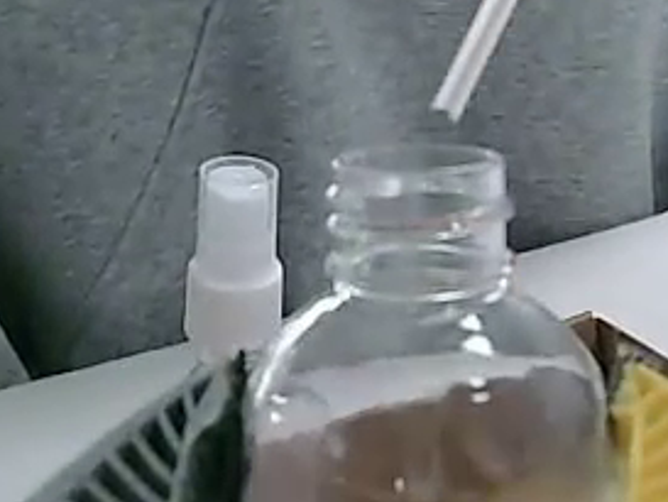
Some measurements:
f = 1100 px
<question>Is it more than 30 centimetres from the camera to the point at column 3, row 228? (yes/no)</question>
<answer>yes</answer>
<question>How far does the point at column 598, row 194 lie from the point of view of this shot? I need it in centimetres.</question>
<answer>57.9</answer>
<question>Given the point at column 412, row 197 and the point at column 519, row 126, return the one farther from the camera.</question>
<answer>point at column 519, row 126</answer>
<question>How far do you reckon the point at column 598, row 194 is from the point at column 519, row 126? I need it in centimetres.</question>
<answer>5.8</answer>
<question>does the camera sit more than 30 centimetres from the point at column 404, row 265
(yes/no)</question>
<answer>no</answer>
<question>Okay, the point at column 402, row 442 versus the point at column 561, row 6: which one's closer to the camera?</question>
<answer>point at column 402, row 442</answer>
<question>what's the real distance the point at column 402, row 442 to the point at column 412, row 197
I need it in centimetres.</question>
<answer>2.5</answer>
